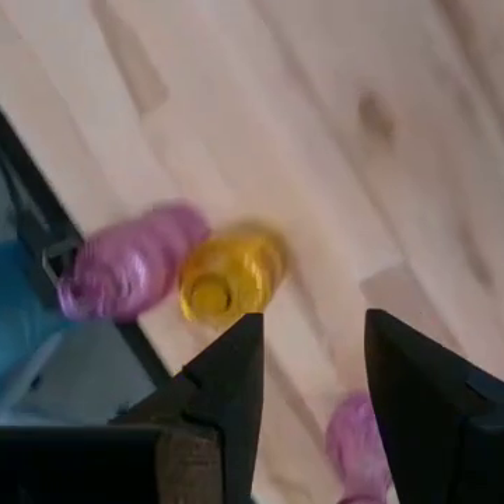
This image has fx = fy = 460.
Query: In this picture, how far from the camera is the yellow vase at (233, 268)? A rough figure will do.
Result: 0.28 m
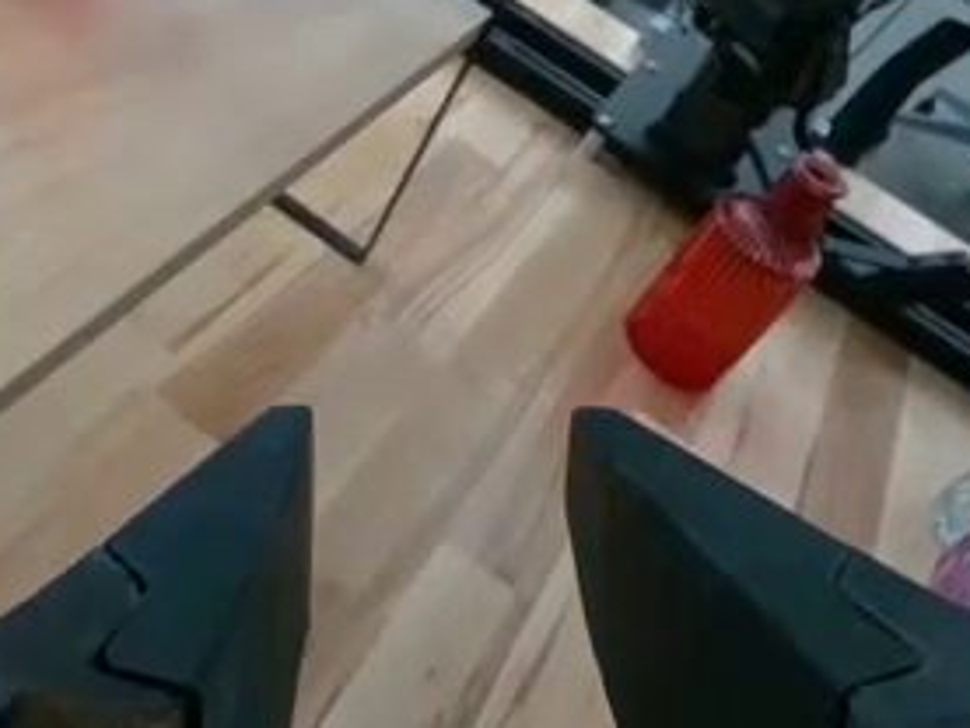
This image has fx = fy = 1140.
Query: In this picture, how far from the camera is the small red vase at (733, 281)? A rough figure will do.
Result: 0.54 m
